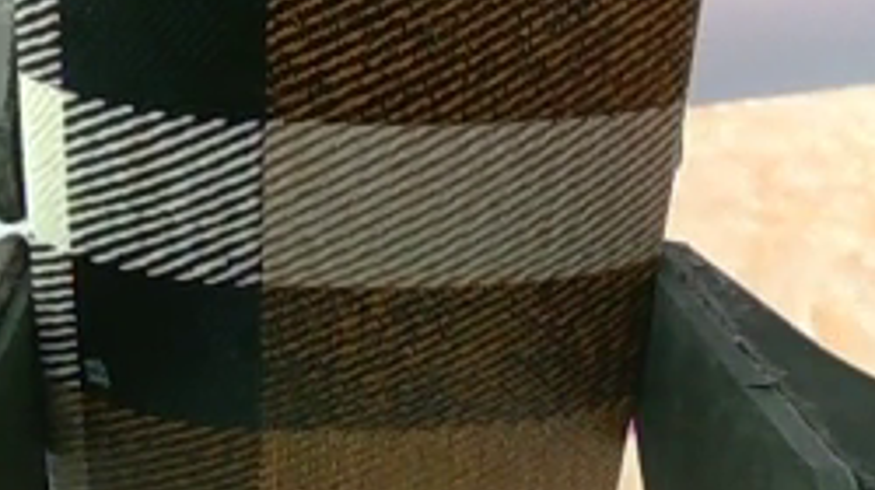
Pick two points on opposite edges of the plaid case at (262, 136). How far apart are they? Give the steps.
Physical size ≈ 5.8 cm
Endpoints: (26, 136), (677, 136)
Size in pixels = 677 − 26 = 651 px
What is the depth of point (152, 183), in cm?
11.6
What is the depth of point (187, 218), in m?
0.117
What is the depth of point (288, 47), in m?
0.111
